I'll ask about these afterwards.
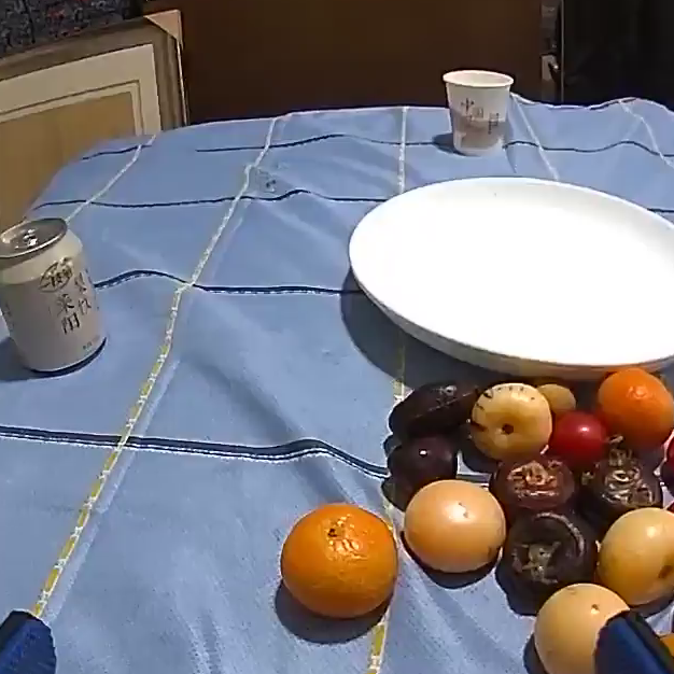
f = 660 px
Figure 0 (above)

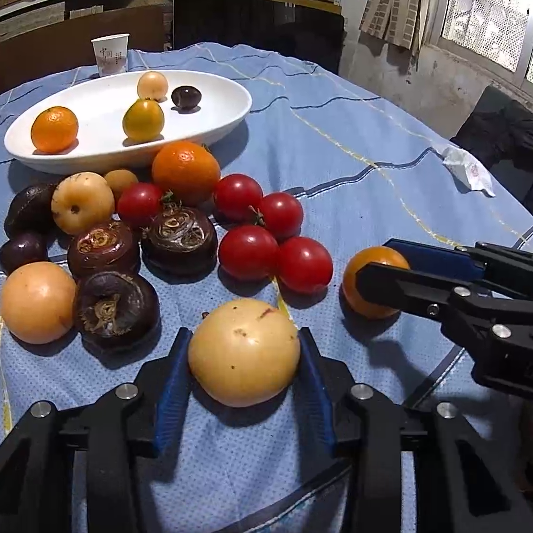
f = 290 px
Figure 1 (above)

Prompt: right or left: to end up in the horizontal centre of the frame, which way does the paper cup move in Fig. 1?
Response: right

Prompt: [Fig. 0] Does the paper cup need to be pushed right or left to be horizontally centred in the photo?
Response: left

